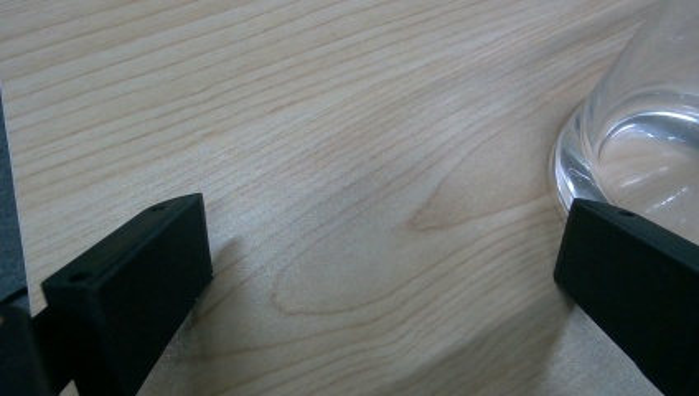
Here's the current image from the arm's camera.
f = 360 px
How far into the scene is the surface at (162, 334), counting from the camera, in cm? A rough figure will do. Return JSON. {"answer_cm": 7}
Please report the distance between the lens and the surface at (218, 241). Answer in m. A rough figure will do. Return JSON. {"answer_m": 0.11}
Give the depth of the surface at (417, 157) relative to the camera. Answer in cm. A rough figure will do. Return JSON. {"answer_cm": 12}
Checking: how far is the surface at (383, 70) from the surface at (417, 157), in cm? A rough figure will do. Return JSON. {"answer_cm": 4}
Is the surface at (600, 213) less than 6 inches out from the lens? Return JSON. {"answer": true}
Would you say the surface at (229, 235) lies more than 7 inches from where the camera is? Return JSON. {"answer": false}
